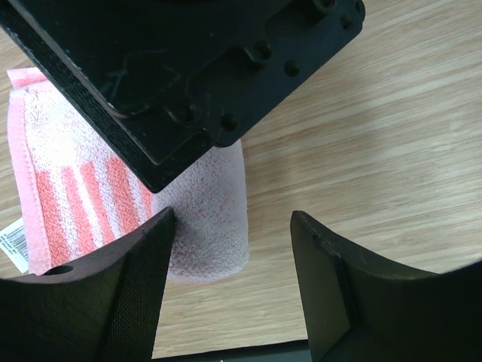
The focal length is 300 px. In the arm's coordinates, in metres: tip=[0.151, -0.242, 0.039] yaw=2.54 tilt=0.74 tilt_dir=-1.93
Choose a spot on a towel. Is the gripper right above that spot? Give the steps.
Towel: pixel (83, 200)
Going straight down, the gripper lands at: (235, 218)
Error right in the image ≈ -0.095 m
Error up in the image ≈ 0.003 m
Image right, in the arm's axes = (cos(yaw), sin(yaw)) = (cos(2.54), sin(2.54)) = (-0.824, 0.566)
Image up, in the arm's axes = (-sin(yaw), cos(yaw)) = (-0.566, -0.824)
Move = error right × image right + error up × image up = -0.095 × (-0.824, 0.566) + 0.003 × (-0.566, -0.824) = (0.077, -0.056) m
Goal = tip + move = (0.151, -0.242) + (0.077, -0.056) = (0.228, -0.298) m
Length of the move = √(0.077² + (-0.056)²) = 0.095 m
Lined up (within 0.02 m)? 0.095 ≥ 0.02, so no
